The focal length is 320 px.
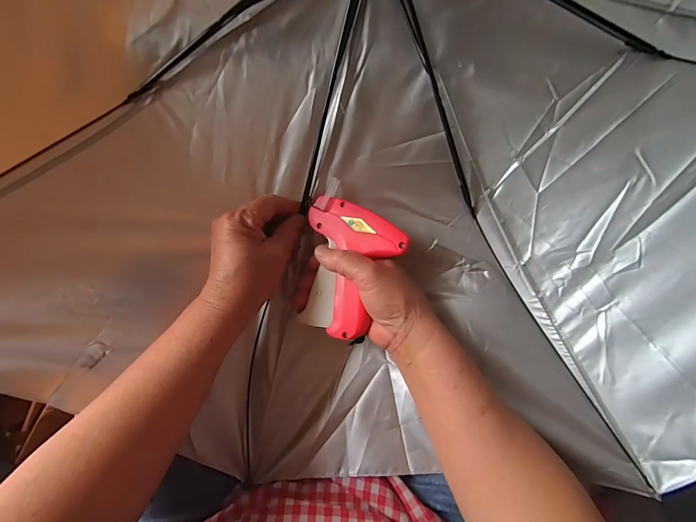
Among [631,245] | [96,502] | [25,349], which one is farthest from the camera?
[631,245]

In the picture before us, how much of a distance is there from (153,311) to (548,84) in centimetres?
40.2

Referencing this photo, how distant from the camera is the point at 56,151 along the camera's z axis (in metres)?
0.270

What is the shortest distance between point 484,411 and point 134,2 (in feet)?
1.375

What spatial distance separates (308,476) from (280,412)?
6.4 centimetres

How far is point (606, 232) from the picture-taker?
27.8cm

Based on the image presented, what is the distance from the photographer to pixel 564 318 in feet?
0.957

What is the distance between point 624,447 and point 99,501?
384 mm

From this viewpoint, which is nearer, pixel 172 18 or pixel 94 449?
pixel 94 449

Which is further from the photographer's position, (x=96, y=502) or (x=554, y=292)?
(x=554, y=292)

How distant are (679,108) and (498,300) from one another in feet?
0.671

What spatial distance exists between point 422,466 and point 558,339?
0.562 feet

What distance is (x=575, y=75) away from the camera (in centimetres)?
26.8

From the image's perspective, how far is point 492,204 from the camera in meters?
0.314

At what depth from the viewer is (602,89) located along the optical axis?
266 millimetres

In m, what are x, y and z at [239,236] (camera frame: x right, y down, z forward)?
(-0.090, -0.020, 0.265)

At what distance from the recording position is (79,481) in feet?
0.625

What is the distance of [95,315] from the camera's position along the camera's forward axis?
265 millimetres

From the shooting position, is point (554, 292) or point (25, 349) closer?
point (25, 349)

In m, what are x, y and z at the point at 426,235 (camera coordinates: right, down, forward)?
(0.080, -0.026, 0.322)

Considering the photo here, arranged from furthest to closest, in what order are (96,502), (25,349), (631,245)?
(631,245), (25,349), (96,502)

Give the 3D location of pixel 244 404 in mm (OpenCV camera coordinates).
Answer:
(-105, 145, 321)

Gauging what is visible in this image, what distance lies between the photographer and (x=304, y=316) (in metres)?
0.304
